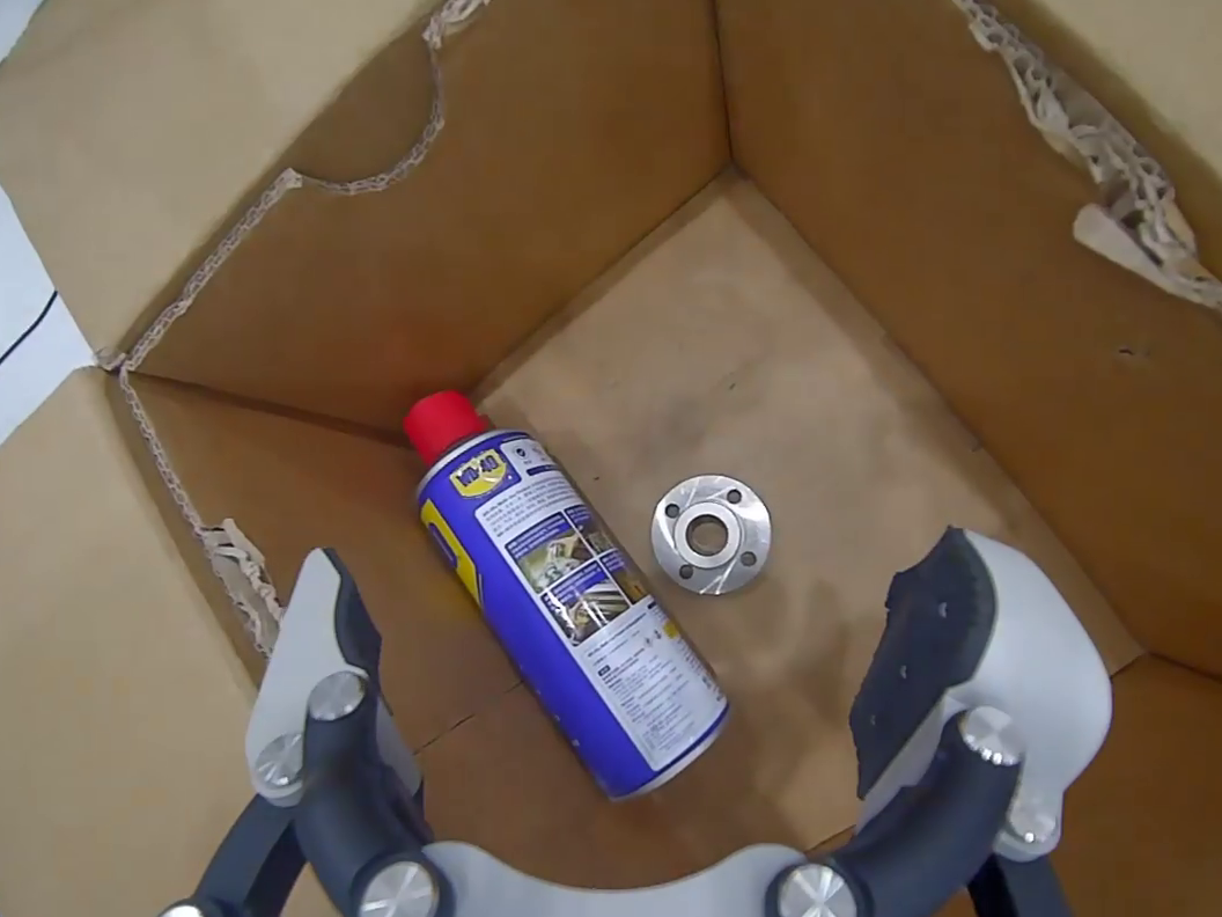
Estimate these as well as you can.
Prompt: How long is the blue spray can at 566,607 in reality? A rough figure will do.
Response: 0.19 m.

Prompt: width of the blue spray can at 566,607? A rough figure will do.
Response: 0.06 m.

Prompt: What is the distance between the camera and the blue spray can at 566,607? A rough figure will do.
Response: 0.22 m.

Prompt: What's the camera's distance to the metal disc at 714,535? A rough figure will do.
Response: 0.26 m.

